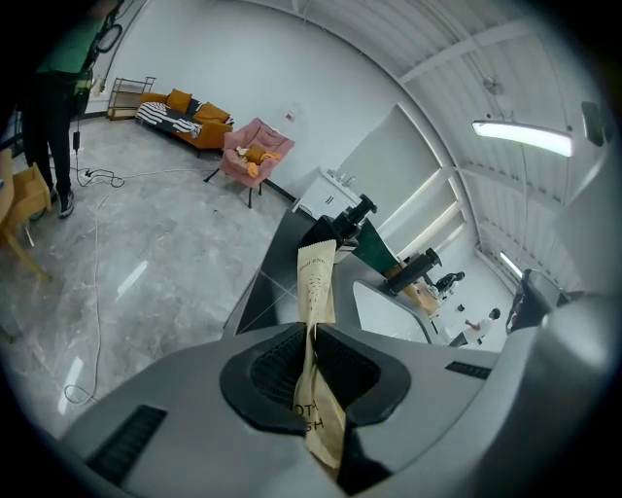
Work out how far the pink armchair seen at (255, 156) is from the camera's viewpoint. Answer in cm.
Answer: approximately 143 centimeters
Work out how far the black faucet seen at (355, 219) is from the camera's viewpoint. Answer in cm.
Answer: approximately 24 centimeters
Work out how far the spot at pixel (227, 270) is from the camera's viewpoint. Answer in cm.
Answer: approximately 97 centimeters
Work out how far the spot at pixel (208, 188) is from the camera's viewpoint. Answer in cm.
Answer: approximately 136 centimeters
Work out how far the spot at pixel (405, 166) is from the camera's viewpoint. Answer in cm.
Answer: approximately 226 centimeters
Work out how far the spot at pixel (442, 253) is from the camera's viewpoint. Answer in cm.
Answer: approximately 327 centimeters
